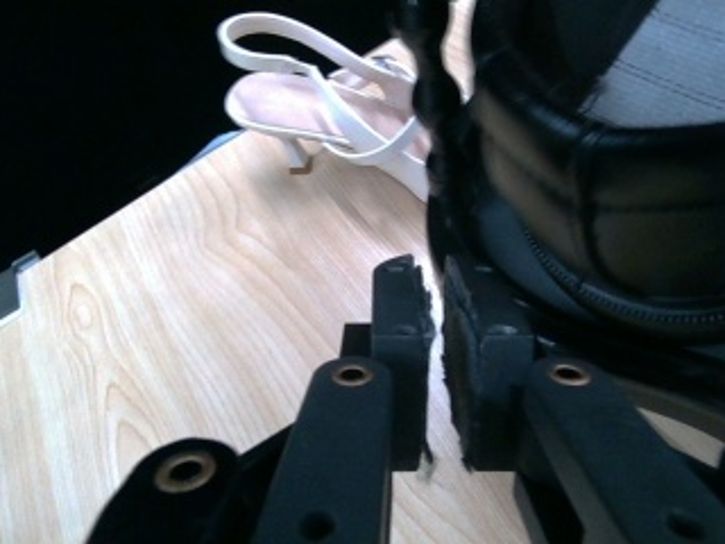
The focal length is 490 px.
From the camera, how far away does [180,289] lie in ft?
1.096

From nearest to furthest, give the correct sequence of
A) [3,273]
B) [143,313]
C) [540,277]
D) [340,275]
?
[540,277] < [340,275] < [143,313] < [3,273]

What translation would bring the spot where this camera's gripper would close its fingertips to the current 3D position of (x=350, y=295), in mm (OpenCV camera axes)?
(-22, 8, 183)

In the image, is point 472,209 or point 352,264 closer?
point 472,209

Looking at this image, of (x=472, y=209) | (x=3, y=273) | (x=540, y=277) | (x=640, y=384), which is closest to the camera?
(x=640, y=384)

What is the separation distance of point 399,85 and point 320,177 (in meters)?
0.087

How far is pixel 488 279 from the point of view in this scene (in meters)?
0.095

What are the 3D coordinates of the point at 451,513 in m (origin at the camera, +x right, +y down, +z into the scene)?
(0.040, 0.109, 0.219)

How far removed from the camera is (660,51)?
124 mm

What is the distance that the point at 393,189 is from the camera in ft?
1.086

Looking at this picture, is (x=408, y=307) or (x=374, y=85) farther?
(x=374, y=85)

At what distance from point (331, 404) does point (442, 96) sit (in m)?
0.108

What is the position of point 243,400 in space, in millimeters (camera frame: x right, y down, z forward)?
(-66, 71, 278)

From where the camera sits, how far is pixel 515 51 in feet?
0.246

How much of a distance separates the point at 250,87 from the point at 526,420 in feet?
0.952

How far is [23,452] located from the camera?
30.0 centimetres

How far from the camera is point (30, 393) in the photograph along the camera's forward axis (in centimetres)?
32.1

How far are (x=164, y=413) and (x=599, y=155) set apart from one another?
0.925ft

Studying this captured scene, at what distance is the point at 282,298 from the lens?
30.8 centimetres

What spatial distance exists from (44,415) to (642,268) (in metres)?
0.341

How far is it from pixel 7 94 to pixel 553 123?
849mm

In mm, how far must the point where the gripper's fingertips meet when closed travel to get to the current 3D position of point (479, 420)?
37

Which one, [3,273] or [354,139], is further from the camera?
[3,273]

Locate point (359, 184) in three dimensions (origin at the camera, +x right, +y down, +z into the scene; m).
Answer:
(-0.002, -0.060, 0.342)

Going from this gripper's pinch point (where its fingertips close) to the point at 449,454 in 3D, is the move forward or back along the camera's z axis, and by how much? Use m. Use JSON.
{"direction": "forward", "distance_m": 0.121}

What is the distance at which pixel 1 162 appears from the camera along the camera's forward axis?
28.80 inches

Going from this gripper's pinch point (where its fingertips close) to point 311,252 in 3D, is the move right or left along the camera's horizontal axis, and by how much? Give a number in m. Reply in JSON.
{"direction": "left", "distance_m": 0.048}
